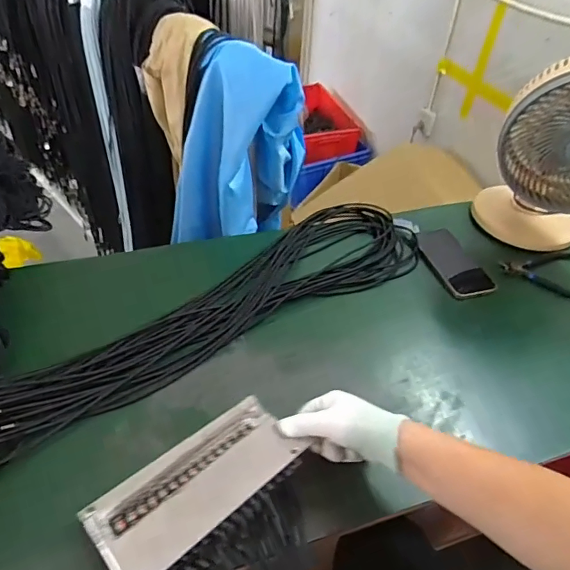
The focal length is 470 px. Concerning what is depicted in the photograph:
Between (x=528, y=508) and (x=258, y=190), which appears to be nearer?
(x=528, y=508)

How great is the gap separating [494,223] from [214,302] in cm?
54.1

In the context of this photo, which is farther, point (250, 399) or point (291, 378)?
point (291, 378)

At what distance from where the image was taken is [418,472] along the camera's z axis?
0.43 metres

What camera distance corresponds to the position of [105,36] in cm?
87.9

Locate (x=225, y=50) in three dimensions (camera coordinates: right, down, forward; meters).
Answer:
(-0.090, -0.350, 0.740)

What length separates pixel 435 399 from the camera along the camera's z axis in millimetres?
585

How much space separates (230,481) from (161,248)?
1.835 feet

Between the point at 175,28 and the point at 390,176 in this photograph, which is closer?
the point at 175,28

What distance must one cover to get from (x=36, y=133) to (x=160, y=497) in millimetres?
1566

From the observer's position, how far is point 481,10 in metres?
1.57

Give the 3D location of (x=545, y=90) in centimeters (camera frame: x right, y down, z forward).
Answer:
(35.8, -26.4, 66.4)

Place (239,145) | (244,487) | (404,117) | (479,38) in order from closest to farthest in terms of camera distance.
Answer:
(244,487), (239,145), (479,38), (404,117)

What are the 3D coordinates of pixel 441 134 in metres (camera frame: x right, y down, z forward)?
(0.597, -0.563, 1.835)

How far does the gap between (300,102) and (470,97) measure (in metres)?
1.12

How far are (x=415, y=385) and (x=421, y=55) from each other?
167.5 cm

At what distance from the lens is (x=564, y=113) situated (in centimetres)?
66.8

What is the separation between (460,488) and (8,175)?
775 mm

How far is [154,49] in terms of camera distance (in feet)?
2.72

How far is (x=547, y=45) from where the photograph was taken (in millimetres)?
1293

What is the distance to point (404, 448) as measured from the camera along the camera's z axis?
0.43 m

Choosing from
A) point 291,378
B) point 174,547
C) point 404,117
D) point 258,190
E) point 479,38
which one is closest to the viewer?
point 174,547

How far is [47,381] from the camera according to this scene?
55.7 centimetres
